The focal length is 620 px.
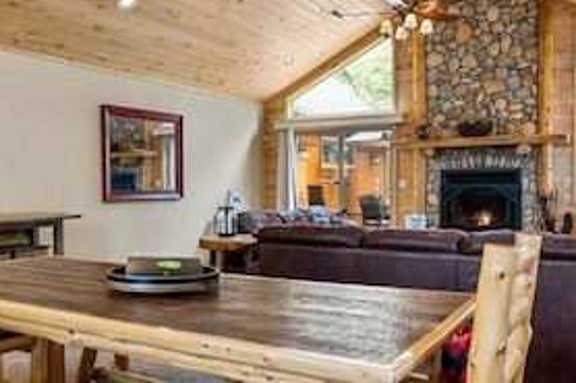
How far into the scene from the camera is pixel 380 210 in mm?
7835

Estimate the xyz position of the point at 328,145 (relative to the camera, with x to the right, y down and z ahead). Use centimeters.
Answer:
(59, -68, 930)

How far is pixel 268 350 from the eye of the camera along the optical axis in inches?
58.8

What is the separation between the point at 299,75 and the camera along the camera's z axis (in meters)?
8.99

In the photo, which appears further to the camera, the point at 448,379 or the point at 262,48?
the point at 262,48

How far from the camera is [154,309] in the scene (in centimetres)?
193

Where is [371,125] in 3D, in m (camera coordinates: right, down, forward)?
(1.17, -0.94, 8.80)

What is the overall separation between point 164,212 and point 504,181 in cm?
438

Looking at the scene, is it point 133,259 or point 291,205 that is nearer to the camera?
point 133,259

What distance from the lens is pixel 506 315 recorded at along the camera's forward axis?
141cm

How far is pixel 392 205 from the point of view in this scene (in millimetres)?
8787

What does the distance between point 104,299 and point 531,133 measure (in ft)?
23.0

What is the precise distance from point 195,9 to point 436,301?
15.6ft

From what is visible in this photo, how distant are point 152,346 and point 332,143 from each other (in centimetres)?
771

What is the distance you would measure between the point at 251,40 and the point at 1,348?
522 cm

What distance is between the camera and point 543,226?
7.86 meters

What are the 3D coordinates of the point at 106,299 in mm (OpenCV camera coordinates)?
(-622, 368, 2083)

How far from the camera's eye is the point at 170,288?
7.07 feet

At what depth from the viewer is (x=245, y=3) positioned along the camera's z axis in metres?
6.34

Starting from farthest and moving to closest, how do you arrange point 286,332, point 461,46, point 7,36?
point 461,46
point 7,36
point 286,332

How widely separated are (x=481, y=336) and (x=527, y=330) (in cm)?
48

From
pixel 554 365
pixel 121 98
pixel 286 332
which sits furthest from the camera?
pixel 121 98

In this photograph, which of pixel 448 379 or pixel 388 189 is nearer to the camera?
pixel 448 379
